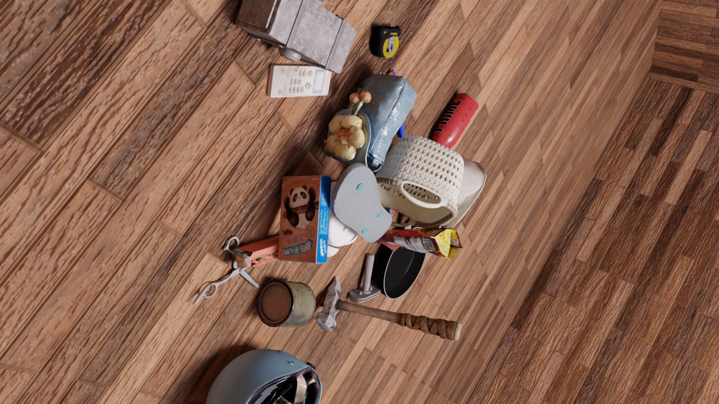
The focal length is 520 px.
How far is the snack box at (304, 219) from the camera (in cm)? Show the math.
Edge pixels: (309, 175), (304, 262)
True size ≈ 15.3 cm
Apparent size = sqrt((309 - 304)^2 + (262 - 175)^2) = 87 px
Distance = focal length * true size / apparent size = 520 * 15.3 / 87 = 91.4 cm
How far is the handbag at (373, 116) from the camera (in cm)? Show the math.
Edge pixels: (396, 75), (352, 164)
True size ≈ 18.4 cm
Apparent size = sqrt((396 - 352)^2 + (164 - 75)^2) = 99 px
Distance = focal length * true size / apparent size = 520 * 18.4 / 99 = 96.6 cm
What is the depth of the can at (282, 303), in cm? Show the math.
Edge pixels: (256, 302), (316, 302)
True size ≈ 11.5 cm
Apparent size = 316 - 256 = 60 px
Distance = focal length * true size / apparent size = 520 * 11.5 / 60 = 99.7 cm
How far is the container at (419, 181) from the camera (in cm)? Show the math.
Edge pixels: (419, 135), (419, 226)
True size ≈ 19.0 cm
Apparent size = 226 - 135 = 91 px
Distance = focal length * true size / apparent size = 520 * 19.0 / 91 = 108.6 cm
